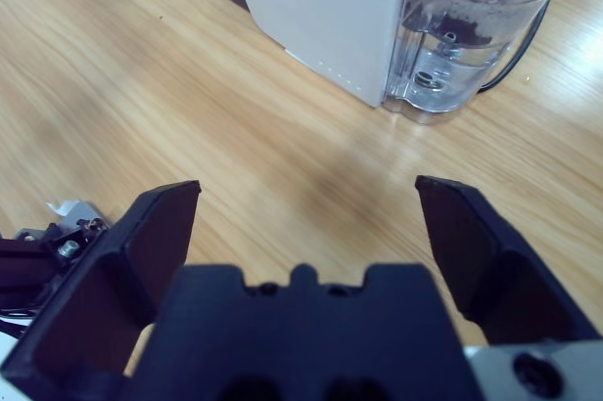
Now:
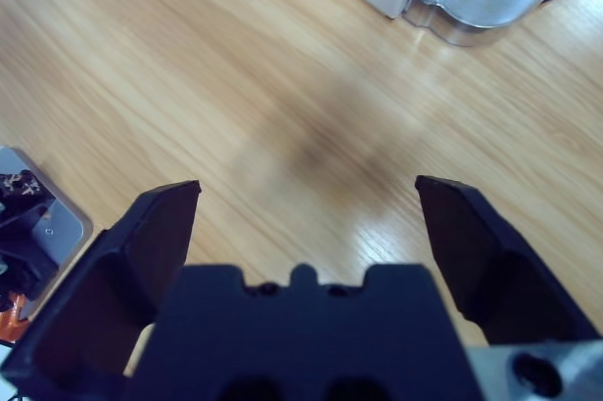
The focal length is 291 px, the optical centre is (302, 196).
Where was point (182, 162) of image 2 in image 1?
[220, 211]
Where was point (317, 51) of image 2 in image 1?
[322, 130]
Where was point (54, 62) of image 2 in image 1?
[127, 139]
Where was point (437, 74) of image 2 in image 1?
[410, 144]
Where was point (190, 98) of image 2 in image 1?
[228, 164]
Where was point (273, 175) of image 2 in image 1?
[290, 220]
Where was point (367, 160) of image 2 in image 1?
[362, 207]
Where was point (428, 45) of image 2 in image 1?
[402, 124]
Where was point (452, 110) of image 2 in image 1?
[424, 168]
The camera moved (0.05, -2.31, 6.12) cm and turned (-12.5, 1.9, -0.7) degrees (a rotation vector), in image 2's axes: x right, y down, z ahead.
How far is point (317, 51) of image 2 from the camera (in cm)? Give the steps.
Same point in image 1: (322, 130)
Lens distortion: small
With the camera's turn undone = (322, 130) rotated by (12.5, -1.9, 0.7) degrees = (315, 59)
Disparity in y = 59 - 51 = 8 px, too small to triangulate
Depth: about 21.6 cm
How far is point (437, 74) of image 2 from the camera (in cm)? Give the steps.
Same point in image 1: (410, 144)
Lens distortion: small
With the camera's turn undone = (410, 144) rotated by (12.5, -1.9, 0.7) degrees = (407, 77)
Disparity in x = 407 - 437 = -30 px
Pixels from centre = 407 - 302 = 105 px
Depth = (focal length * move right - pixels from centre * move ahead) / disparity = (291 * 0.05 - 105 * 6.12) / (-30) = (14.55 - 642.6) / (-30) = -628.05 / (-30) = 20.9 cm
